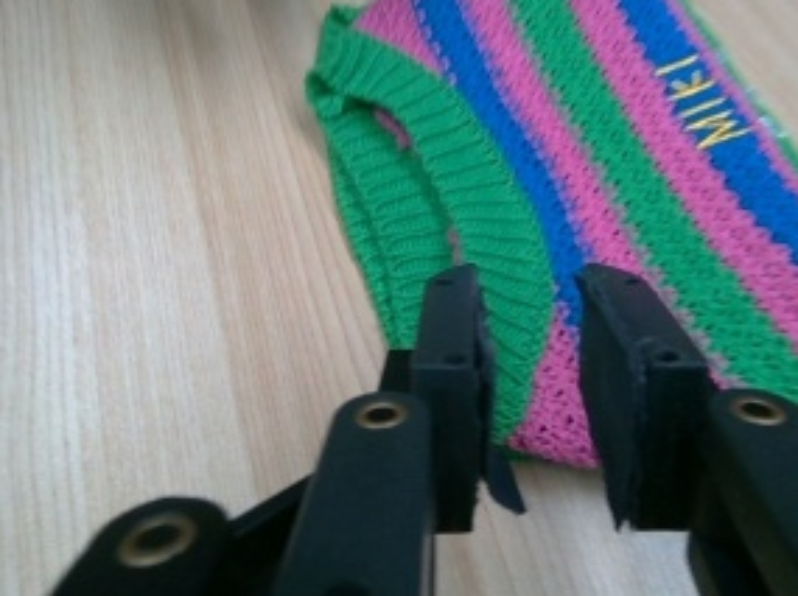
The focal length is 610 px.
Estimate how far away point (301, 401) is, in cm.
14.1
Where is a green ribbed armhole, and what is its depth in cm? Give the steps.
Location: (429, 188)
Endpoints: (353, 249), (515, 187)
Size in the image = √((515 − 353)² + (249 − 187)²) = 173 px
Real size ≈ 4.6 cm
Depth = focal length × real size ÷ size in the image = 610 × 4.6 ÷ 173 = 16.2 cm
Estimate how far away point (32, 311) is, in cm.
14.1
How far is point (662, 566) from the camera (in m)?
0.137
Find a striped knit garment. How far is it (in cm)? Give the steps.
Location: (553, 138)
Endpoints: (372, 299), (765, 113)
Size in the image = √((765 − 372)² + (299 − 113)²) = 435 px
Real size ≈ 11.8 cm
Depth = focal length × real size ÷ size in the image = 610 × 11.8 ÷ 435 = 16.5 cm
